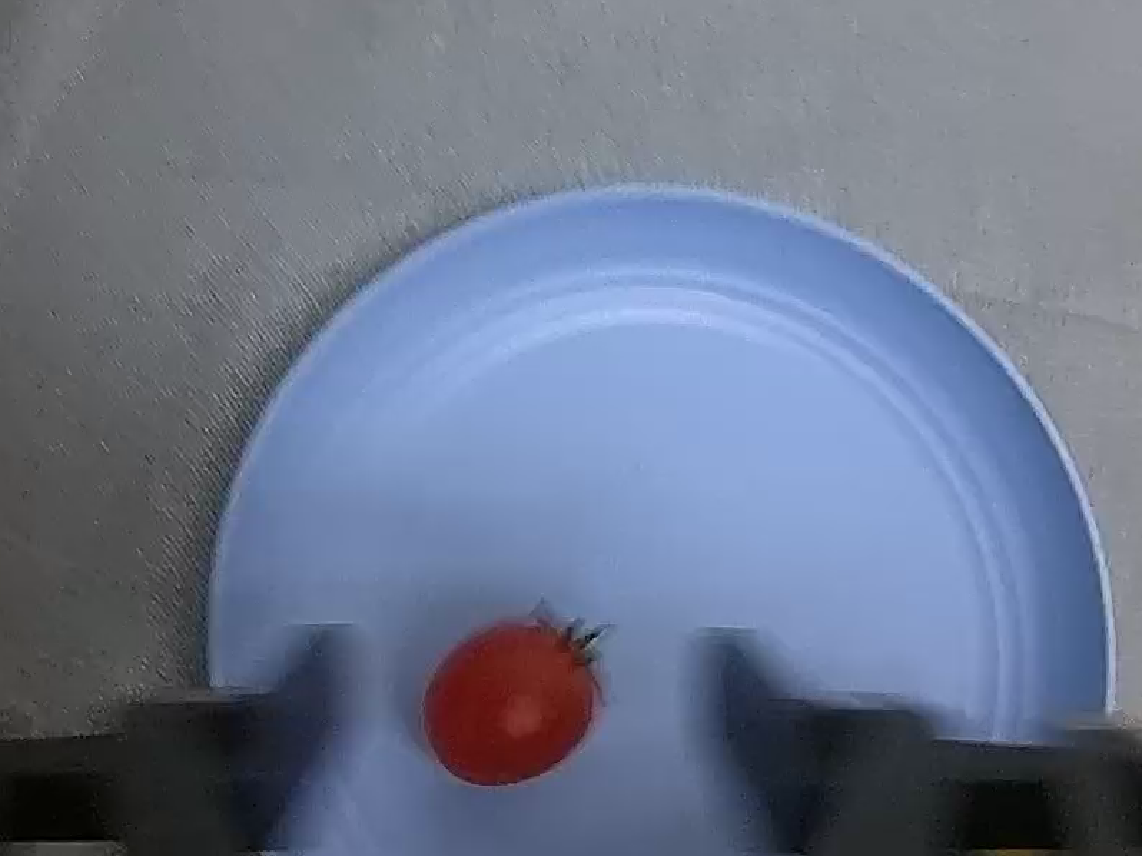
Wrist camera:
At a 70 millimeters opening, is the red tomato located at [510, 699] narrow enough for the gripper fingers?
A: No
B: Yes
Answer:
B
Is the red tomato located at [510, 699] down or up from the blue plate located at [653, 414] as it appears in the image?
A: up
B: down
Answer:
B
